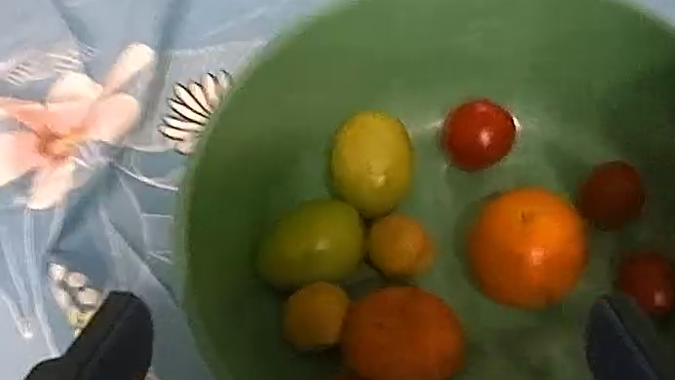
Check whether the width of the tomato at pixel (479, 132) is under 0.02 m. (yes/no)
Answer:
no
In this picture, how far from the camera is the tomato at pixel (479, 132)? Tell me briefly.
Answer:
0.25 m.
